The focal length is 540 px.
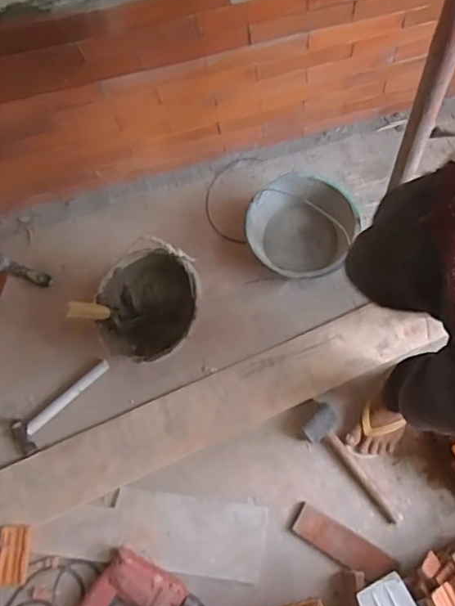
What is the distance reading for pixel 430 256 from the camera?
2.094 feet

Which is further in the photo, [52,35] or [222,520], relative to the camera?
[222,520]

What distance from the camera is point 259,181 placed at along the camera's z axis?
1.496m

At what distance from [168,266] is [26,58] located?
0.540m

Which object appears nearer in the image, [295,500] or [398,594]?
[398,594]

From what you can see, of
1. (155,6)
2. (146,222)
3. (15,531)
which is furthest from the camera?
(146,222)

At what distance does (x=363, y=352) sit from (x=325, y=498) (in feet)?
1.117

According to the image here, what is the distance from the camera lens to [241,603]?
1240 mm

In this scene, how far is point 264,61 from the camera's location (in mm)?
1164

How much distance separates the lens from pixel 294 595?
1233mm

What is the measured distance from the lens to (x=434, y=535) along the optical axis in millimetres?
1223

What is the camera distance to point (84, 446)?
4.503ft

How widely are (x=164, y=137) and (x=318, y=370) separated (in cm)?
69.8

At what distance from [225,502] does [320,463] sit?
0.228 meters

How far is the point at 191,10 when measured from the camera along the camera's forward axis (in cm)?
97.7

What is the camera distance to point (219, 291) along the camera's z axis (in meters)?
1.417

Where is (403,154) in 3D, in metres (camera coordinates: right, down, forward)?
(0.323, -0.274, 0.922)

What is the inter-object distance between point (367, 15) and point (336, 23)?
72 millimetres

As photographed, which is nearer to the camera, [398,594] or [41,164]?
[398,594]

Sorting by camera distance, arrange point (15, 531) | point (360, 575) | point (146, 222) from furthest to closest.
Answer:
1. point (146, 222)
2. point (15, 531)
3. point (360, 575)

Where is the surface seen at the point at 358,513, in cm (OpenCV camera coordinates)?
(30.4, 46.1, 126.2)

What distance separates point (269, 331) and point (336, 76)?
26.23 inches

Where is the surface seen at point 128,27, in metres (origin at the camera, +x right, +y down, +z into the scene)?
(-0.181, -0.521, 0.979)
